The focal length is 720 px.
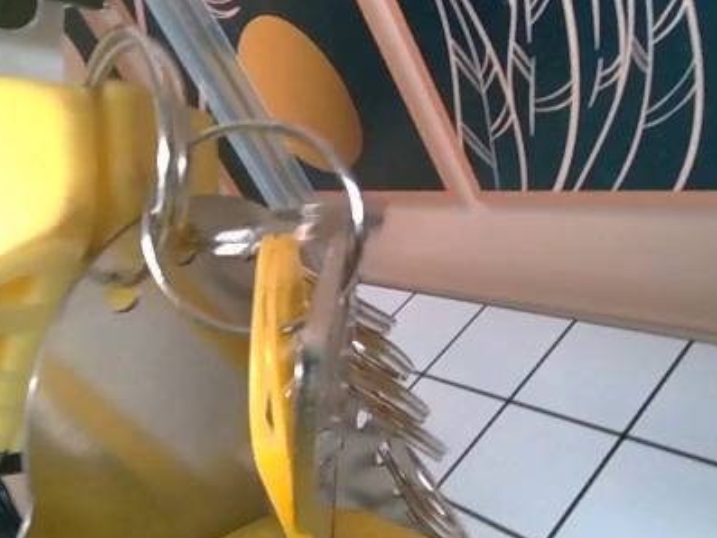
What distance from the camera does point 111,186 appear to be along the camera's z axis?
6.7 centimetres

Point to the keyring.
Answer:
(309, 408)

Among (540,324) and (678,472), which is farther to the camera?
(540,324)

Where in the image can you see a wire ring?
(158, 213)

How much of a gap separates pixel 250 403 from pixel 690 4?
41.9 cm

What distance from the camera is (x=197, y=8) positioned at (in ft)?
2.416

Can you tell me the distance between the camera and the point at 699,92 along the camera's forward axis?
0.446 m

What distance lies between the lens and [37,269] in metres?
0.066

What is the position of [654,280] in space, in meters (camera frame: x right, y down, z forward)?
(0.227, 0.010, 0.567)

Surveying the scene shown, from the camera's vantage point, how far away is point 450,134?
617 millimetres

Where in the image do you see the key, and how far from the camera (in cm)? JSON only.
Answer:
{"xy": [270, 356], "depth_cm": 8.0}

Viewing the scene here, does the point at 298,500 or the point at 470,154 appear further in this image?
the point at 470,154

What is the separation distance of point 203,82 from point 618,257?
0.460 metres

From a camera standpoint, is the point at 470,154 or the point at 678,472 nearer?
the point at 678,472

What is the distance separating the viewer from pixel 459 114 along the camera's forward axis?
0.596 m

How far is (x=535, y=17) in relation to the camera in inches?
19.21

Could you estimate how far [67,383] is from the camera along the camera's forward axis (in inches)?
3.00

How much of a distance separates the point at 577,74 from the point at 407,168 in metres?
0.221

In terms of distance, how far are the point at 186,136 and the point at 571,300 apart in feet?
1.931

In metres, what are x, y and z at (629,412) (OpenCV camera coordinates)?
(0.189, 0.101, 0.512)
